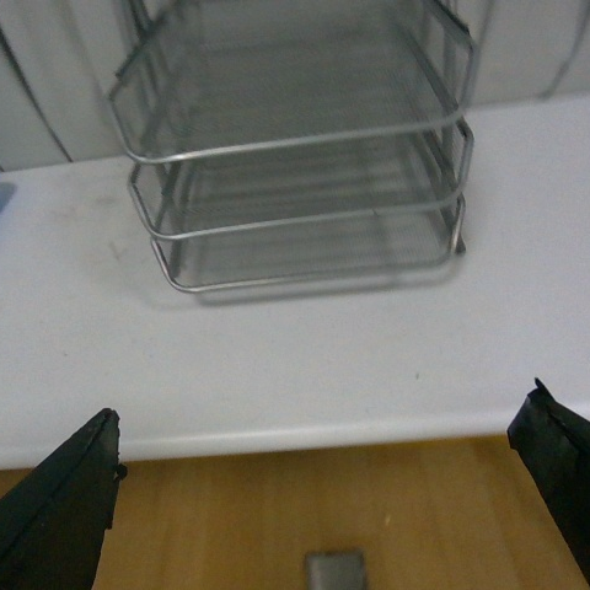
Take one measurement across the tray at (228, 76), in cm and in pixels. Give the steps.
Real size ≈ 25.6 cm
Edges: (112, 89), (473, 44)
Size in pixels = √((473 - 112)² + (89 - 44)²) = 364 px
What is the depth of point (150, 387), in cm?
40.1
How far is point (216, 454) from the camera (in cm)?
36.4
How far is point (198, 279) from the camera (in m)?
0.483
